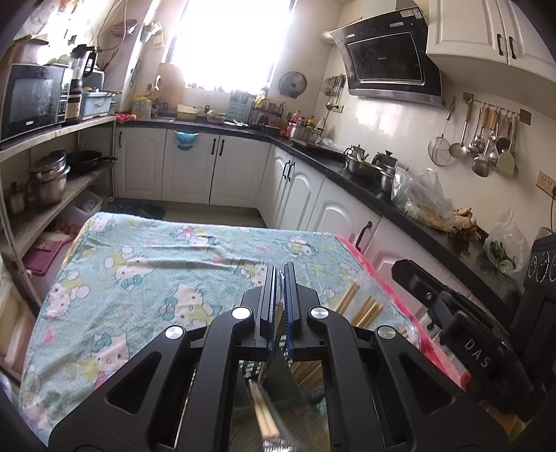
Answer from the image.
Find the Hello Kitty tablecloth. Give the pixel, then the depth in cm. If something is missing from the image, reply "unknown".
(x=156, y=274), 36.6 cm

